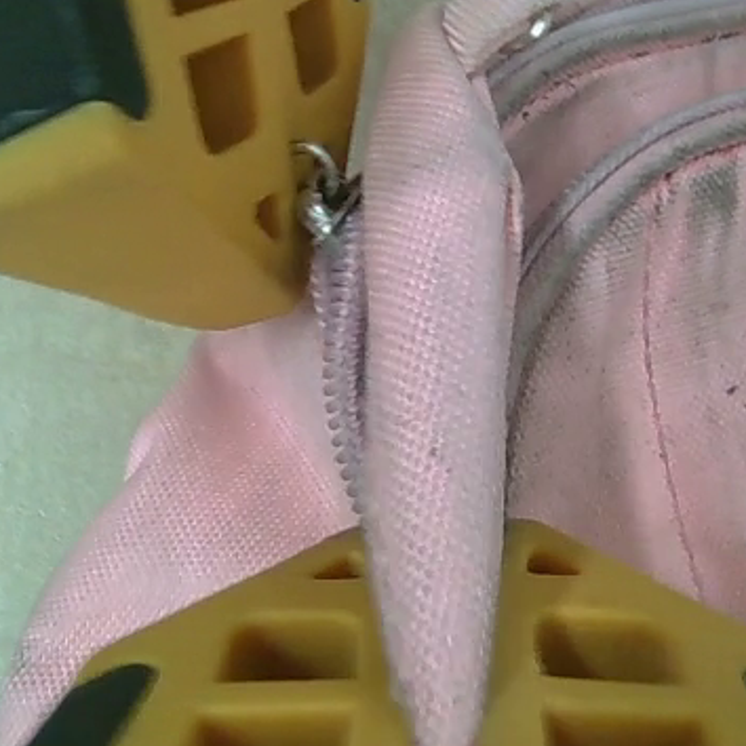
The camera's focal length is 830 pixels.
Q1. Compute the distance along the gripper's forward axis from the finger tips to the bag located at (717, 270). In cm, please. No need to be exact.
A1. 3 cm

Q2. To aim at the bag located at (717, 270), must I shift up or down in what my camera sees?
A2. up

